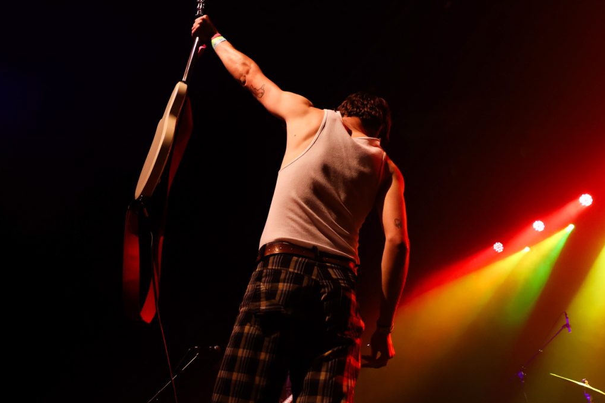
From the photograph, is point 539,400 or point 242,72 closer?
point 242,72

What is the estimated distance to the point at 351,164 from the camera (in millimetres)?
1314

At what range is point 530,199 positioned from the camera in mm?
6397

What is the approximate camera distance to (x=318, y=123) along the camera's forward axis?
1.34 metres

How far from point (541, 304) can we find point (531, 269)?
22.5 inches

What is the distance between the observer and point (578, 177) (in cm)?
610

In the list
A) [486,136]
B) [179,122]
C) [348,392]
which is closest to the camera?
[348,392]

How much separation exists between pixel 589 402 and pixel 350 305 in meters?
5.77

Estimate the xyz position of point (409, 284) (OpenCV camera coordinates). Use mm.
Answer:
(1730, 1351, 6738)

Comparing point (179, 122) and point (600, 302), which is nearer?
point (179, 122)

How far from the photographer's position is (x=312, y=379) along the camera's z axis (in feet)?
3.45

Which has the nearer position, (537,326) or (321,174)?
(321,174)

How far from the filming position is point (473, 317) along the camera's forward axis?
21.9ft

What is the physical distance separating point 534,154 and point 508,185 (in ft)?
1.90

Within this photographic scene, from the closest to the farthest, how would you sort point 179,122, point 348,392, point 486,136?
point 348,392
point 179,122
point 486,136

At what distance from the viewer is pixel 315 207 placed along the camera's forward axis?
121cm

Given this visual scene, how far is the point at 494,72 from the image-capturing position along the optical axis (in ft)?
16.6

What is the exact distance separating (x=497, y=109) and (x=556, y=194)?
6.12 ft

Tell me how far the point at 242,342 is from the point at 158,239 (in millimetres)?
412

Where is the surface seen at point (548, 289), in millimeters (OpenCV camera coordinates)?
(3904, 1398, 6610)

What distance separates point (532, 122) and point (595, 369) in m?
3.75

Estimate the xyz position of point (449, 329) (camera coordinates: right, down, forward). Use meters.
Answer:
(2.34, 2.03, 6.64)

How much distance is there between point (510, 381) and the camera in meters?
6.18
